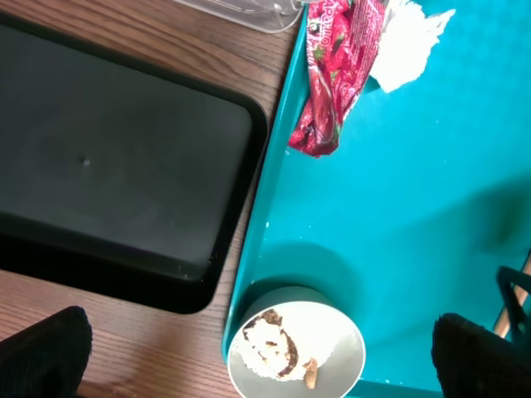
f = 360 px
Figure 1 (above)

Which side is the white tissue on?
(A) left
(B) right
B

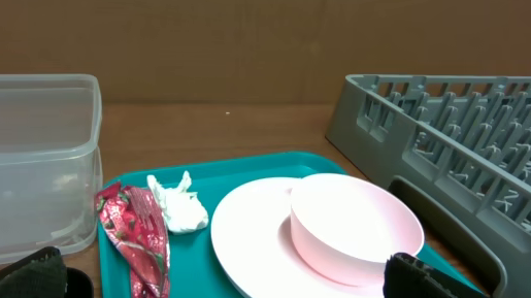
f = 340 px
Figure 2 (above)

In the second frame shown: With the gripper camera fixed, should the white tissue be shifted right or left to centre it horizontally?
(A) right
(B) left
A

